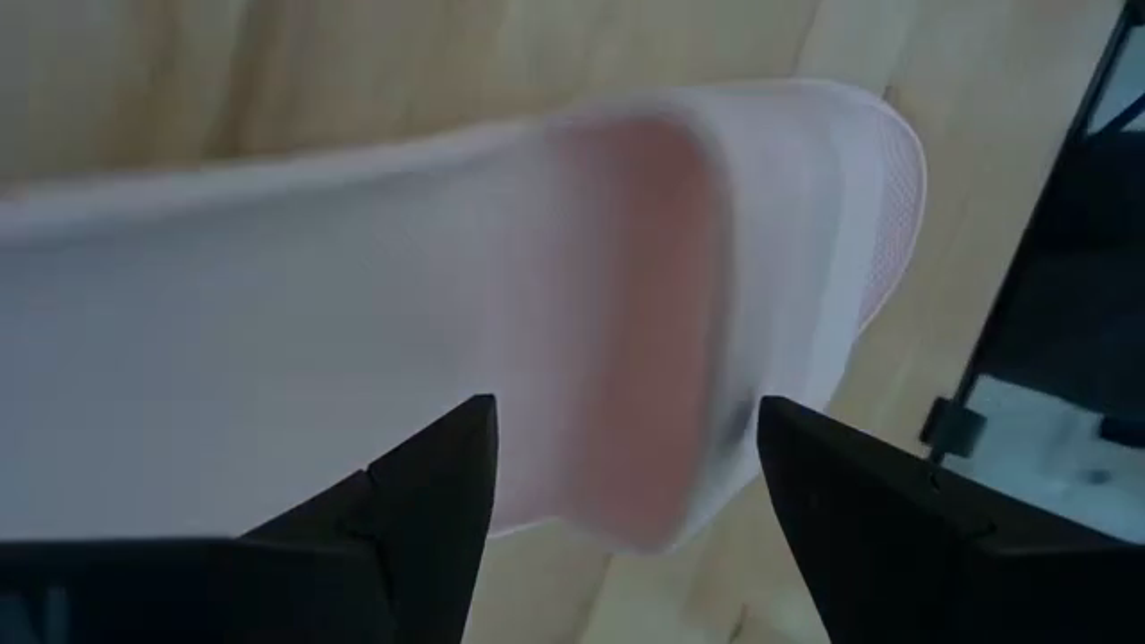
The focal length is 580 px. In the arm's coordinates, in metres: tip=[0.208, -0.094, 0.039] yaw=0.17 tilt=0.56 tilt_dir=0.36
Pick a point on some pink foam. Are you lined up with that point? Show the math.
Pink foam: at (537, 306)
Spot straight below the gripper: (531, 369)
Gap right in the image: about 0.003 m
Gap up in the image: about 0.016 m
Image right, in the arm's axes = (cos(yaw), sin(yaw)) = (cos(0.17), sin(0.17)) = (0.986, 0.169)
Image up, in the arm's axes = (-sin(yaw), cos(yaw)) = (-0.169, 0.986)
Move = gap right * image right + gap up * image up = 0.003 * (0.986, 0.169) + 0.016 * (-0.169, 0.986) = (0.000, 0.016) m
Target = tip + move = (0.208, -0.094) + (0.000, 0.016) = (0.208, -0.078) m
Length of the move = sqrt(0.000^2 + 0.016^2) = 0.016 m
Lined up (within 0.02 m)? 0.016 < 0.02, so yes
